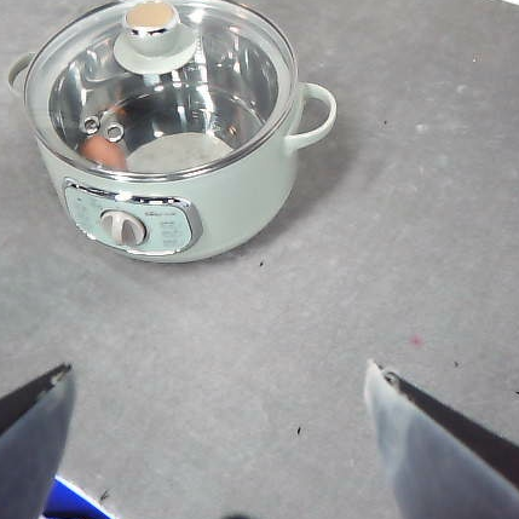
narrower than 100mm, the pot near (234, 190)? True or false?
False.

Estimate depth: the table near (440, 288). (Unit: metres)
About 0.505m.

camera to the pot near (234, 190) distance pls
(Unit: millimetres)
About 449mm.

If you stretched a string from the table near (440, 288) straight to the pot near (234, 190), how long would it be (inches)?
About 8.5in.

